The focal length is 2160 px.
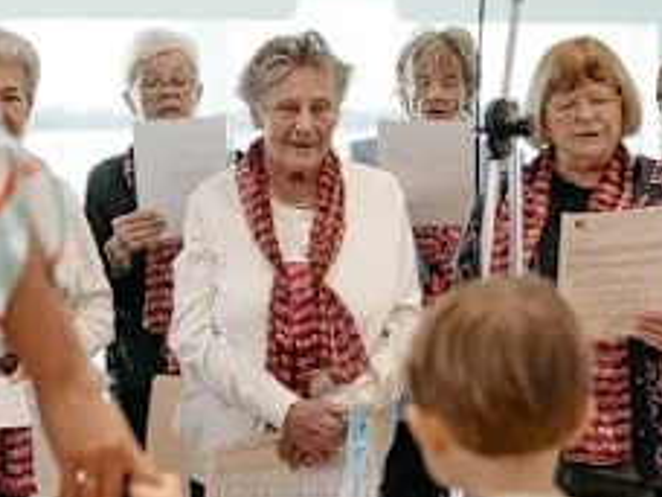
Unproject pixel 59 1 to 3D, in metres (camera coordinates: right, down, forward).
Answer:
(-1.29, -1.18, 10.23)

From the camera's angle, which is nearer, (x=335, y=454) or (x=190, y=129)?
(x=335, y=454)

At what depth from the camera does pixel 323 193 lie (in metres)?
4.11

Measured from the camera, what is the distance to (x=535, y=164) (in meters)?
4.33

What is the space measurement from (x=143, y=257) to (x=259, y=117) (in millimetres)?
737

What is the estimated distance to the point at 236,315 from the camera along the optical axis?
13.1 feet

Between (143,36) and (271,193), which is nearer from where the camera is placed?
(271,193)

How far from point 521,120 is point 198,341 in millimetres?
757

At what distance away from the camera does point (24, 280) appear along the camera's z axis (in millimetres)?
1467

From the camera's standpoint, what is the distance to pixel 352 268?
159 inches

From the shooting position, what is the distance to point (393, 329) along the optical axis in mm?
4054

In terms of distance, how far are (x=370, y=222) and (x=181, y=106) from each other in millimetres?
1301

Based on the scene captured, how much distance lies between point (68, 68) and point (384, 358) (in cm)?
652

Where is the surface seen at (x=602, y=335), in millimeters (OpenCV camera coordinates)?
(500, 161, 4012)

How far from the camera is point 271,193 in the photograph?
414 centimetres

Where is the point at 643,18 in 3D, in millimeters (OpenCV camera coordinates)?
(1459, -1075, 10181)

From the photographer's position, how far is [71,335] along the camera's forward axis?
4.98 ft

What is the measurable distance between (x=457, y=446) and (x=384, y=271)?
6.76ft

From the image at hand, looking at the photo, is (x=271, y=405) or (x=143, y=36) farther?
(x=143, y=36)

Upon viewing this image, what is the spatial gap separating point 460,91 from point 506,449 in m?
3.40

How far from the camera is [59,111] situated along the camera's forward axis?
33.7ft
